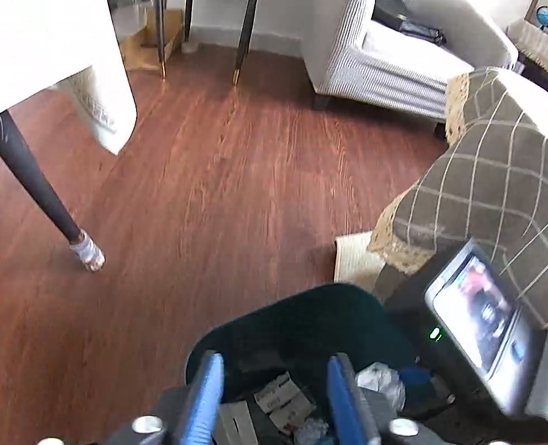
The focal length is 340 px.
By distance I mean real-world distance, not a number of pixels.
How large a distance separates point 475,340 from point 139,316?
58.0 centimetres

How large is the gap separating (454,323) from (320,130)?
41.30 inches

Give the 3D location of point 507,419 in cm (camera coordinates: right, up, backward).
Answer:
(10.7, -8.3, -10.6)

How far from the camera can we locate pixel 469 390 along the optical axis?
4.80 inches

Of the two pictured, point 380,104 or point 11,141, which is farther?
point 380,104

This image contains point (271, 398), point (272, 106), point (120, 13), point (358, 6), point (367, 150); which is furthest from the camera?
point (120, 13)

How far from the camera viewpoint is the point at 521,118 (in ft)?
0.731

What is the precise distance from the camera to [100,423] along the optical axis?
0.433 metres

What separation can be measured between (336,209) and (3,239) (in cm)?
84.1

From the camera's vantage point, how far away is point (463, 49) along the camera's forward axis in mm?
1071

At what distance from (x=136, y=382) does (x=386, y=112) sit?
1.309 m

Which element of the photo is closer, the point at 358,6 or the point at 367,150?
the point at 358,6

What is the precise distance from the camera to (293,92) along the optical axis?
1.290m

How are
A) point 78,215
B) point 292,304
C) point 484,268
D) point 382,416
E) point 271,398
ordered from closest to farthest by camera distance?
1. point 382,416
2. point 484,268
3. point 292,304
4. point 271,398
5. point 78,215

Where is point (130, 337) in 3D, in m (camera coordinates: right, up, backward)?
(-0.261, -0.199, -0.548)

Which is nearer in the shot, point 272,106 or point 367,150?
point 367,150

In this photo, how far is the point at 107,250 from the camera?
2.175ft

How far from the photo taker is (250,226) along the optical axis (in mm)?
771

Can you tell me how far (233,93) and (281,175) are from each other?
490 millimetres

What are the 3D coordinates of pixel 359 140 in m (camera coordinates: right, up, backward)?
(0.290, 0.289, -1.124)

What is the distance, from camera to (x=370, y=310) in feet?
1.161

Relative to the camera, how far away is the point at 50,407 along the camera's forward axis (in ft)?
1.397

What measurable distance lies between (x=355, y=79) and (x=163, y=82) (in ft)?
2.342
